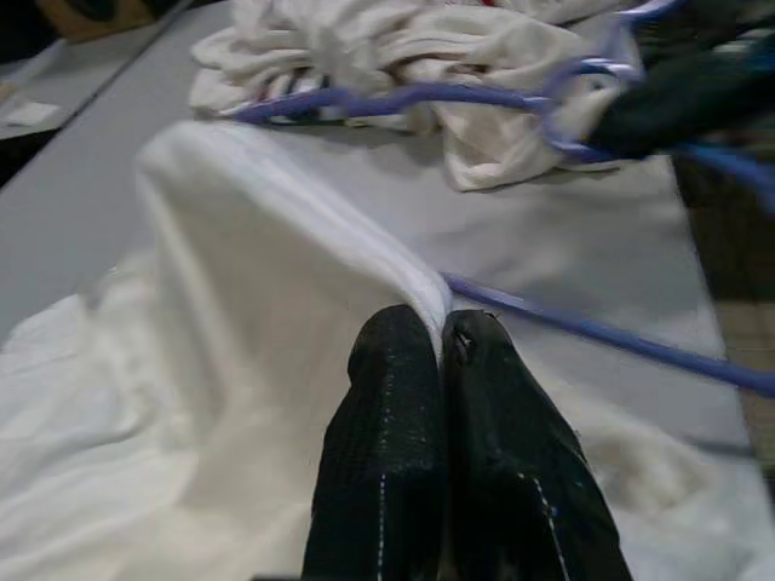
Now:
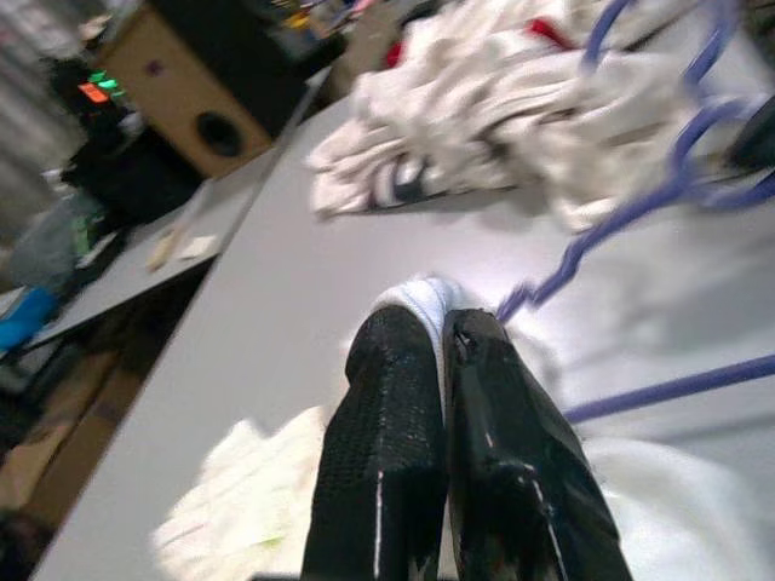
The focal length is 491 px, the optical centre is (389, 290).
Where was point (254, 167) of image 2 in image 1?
[126, 41]
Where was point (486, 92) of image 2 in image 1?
[404, 23]
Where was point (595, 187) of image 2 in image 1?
[490, 149]
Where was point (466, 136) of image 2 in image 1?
[376, 63]
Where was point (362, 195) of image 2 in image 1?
[249, 102]
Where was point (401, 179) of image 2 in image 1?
[296, 96]
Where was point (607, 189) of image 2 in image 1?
[499, 154]
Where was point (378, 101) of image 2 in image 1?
[290, 1]
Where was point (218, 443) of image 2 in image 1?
[23, 342]
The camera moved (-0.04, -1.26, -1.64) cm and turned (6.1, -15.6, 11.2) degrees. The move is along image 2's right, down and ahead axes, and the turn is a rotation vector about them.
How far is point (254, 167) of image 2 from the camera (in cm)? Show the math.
Same point in image 1: (126, 41)
Lens distortion: small
With the camera's turn undone = (126, 41) rotated by (-6.1, 15.6, -11.2) degrees = (254, 160)
Disparity in y = 160 - 167 = -7 px, too small to triangulate
Depth: about 100.1 cm
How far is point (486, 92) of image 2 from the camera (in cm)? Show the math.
Same point in image 1: (404, 23)
Lens distortion: small
With the camera's turn undone = (404, 23) rotated by (-6.1, 15.6, -11.2) degrees = (490, 69)
Disparity in y = 69 - 92 = -23 px
Pixels from centre = 69 - 290 = -221 px
Depth = (focal length * move down - pixels from centre * move ahead) / disparity = (491 * (-1.26) - (-221) * (-1.64)) / (-23) = (-618.66 - 362.44) / (-23) = -981.1 / (-23) = 42.7 cm
